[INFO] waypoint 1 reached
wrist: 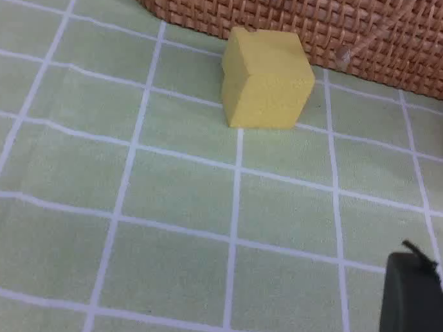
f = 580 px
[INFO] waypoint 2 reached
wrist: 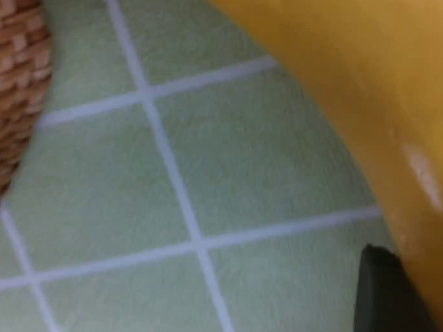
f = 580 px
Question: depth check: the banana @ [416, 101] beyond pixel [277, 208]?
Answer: No.

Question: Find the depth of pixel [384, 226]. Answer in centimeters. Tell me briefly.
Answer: Looks like 12.9 centimetres.

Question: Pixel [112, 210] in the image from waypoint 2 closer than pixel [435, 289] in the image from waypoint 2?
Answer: No.

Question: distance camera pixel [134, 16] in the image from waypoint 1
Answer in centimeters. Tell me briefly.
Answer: Maybe 31.9 centimetres.

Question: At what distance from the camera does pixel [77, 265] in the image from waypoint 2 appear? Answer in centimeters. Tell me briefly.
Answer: Close to 14.8 centimetres.

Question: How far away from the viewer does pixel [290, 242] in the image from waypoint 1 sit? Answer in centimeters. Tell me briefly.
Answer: 24.6 centimetres, roughly.

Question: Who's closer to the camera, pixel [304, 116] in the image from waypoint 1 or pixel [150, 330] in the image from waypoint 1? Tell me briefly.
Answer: Closer: pixel [150, 330] in the image from waypoint 1

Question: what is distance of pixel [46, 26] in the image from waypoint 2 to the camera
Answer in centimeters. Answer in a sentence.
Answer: The camera is 12.6 centimetres from pixel [46, 26] in the image from waypoint 2.

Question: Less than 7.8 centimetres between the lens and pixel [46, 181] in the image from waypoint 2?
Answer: No.

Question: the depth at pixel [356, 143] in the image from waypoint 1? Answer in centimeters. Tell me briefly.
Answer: About 30.4 centimetres.

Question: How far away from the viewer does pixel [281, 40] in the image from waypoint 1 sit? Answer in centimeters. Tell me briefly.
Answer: Close to 28.0 centimetres.

